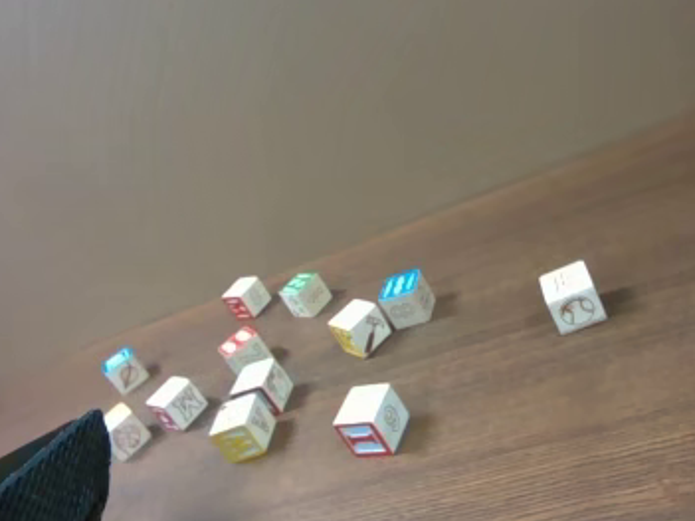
Is the width of the cream cube seen at (371,422) too great for fingers that open to 9 centimetres? Return a boolean. -> false
Going by the photo, to move the yellow-faced cube seen at (242,426) to where the blue-faced cube seen at (406,298) is, would you go right or left? -> right
Is a finger opening of 9 centimetres too small for the shell-and-W cube seen at (361,329)? Return a boolean. -> false
Compared with 2 centimetres, is the blue-faced cube seen at (406,298) wider? Return a boolean. -> true
Up or down in the image: which way must the cream cube seen at (371,422) move to reach the shell-and-W cube seen at (361,329)? -> up
